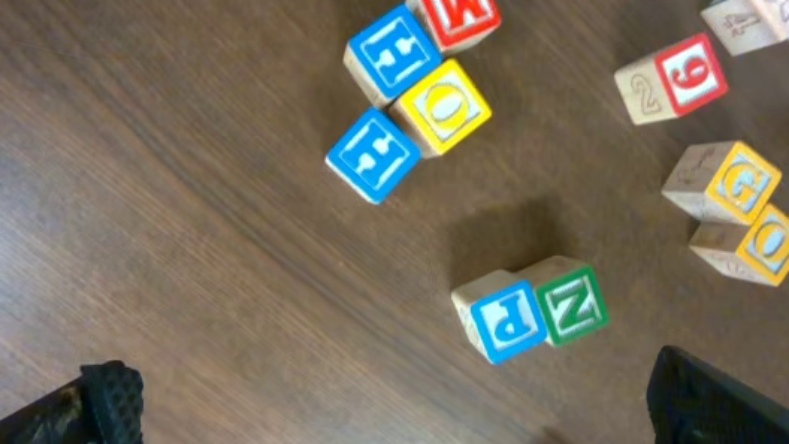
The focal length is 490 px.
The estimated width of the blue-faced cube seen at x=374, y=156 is 30 millimetres.
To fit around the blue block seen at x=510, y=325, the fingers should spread 29 millimetres.
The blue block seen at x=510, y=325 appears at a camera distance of 217 millimetres.
